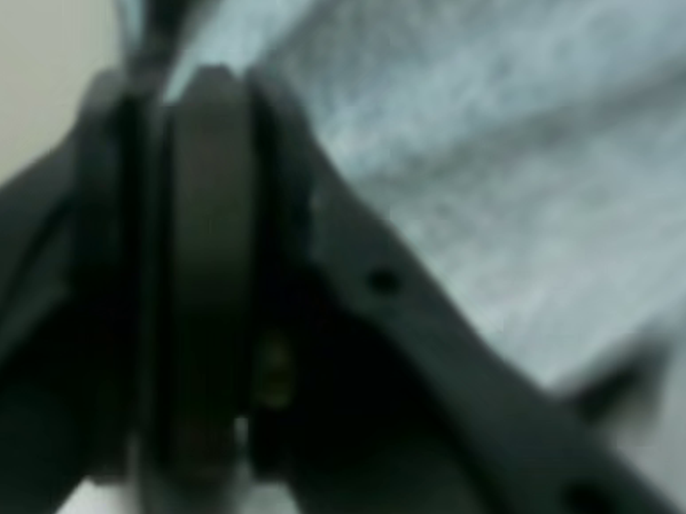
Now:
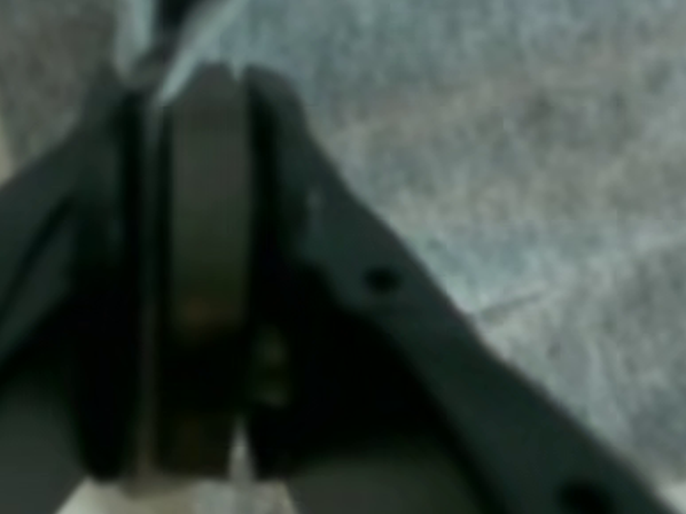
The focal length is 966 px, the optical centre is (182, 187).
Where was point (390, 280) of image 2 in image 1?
on the gripper
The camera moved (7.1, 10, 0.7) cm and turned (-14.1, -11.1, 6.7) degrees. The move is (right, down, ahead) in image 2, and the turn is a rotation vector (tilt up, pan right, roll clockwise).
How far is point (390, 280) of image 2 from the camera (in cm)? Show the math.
In image 1: it moves with the camera, so can't triangulate
Depth ~ 8.5 cm
